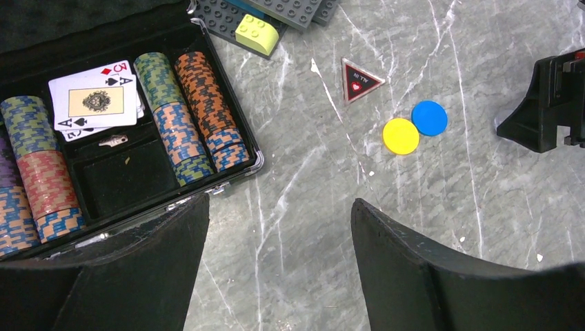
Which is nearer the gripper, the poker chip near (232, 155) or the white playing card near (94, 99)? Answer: the poker chip
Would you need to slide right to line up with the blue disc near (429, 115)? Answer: yep
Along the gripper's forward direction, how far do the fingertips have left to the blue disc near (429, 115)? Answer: 23.1 centimetres
